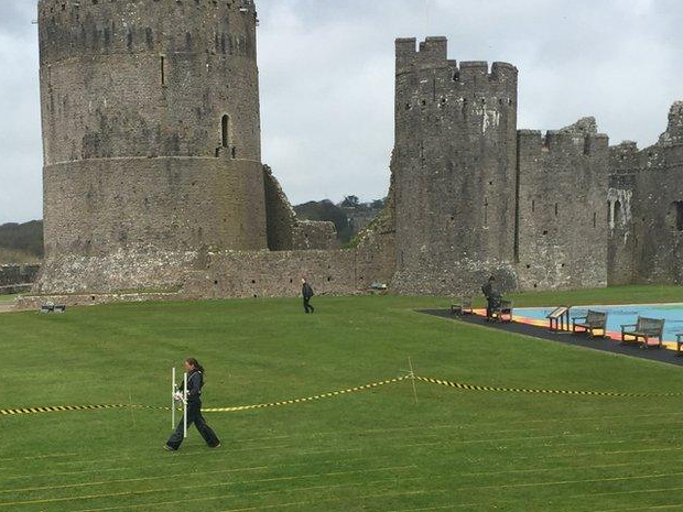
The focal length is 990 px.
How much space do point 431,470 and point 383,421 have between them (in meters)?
3.18

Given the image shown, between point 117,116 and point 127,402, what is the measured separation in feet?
91.7

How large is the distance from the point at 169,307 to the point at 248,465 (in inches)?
930

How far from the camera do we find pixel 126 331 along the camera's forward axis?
28758 mm

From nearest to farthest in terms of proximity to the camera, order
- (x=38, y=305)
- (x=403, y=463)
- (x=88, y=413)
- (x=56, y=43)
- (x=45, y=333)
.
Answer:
(x=403, y=463)
(x=88, y=413)
(x=45, y=333)
(x=38, y=305)
(x=56, y=43)

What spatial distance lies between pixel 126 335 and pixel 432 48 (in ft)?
67.1

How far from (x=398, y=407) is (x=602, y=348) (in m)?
9.08

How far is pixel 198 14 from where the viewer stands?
44332mm

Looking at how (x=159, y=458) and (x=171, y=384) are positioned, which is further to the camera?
(x=171, y=384)

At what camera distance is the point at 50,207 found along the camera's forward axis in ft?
150

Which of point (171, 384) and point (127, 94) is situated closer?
point (171, 384)

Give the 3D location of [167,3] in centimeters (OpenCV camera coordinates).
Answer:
(-774, -1127, 4367)

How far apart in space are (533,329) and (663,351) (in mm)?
5255

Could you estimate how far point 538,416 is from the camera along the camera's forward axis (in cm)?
1662

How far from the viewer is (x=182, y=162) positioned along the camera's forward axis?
44.2 meters

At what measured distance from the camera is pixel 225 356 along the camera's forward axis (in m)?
23.6

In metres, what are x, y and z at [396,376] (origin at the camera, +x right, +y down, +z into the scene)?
(1.12, 2.49, 20.66)

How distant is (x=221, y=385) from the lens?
64.4 feet

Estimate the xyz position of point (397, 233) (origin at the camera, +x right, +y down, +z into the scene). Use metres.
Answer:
(2.40, -0.96, 43.19)

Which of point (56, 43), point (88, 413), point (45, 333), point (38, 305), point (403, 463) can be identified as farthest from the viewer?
point (56, 43)

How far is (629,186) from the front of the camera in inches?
2019

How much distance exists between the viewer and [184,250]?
145ft

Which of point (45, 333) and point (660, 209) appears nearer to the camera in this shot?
point (45, 333)
